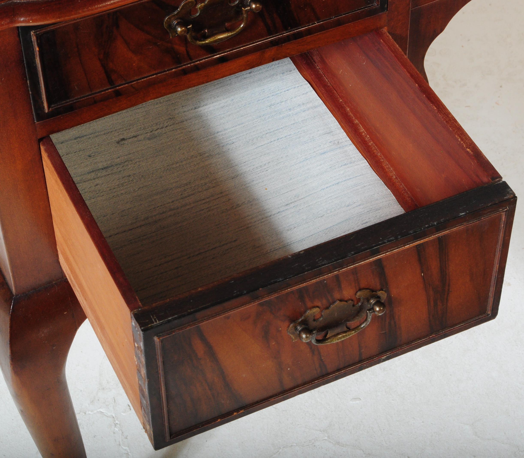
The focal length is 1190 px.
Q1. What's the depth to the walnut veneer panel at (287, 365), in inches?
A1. 35.6 inches

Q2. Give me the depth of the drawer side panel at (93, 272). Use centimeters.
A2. 87.7 centimeters

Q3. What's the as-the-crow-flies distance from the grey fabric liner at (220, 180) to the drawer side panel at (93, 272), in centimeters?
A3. 14.7 centimeters

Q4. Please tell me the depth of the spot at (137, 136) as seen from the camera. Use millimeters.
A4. 988 millimeters

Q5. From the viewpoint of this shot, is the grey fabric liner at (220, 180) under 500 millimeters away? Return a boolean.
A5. false

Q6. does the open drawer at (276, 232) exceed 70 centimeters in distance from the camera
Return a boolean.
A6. true

